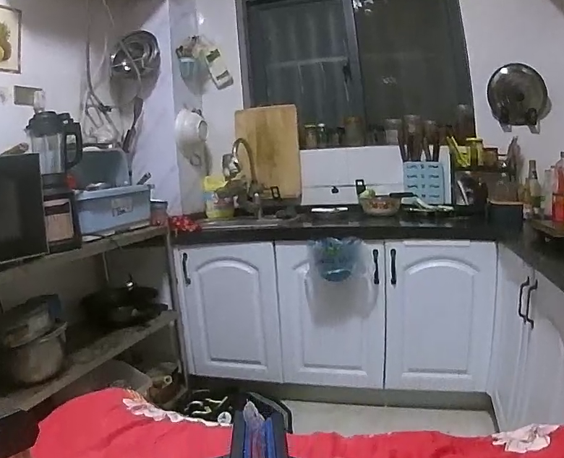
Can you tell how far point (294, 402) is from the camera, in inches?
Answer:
67.5 inches
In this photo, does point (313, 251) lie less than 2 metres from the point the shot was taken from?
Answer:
yes
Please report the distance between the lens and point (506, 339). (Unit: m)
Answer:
1.274 metres
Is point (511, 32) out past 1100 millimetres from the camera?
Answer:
yes
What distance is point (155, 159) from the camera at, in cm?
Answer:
203.7 centimetres
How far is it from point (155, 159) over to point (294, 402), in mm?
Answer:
1275 millimetres
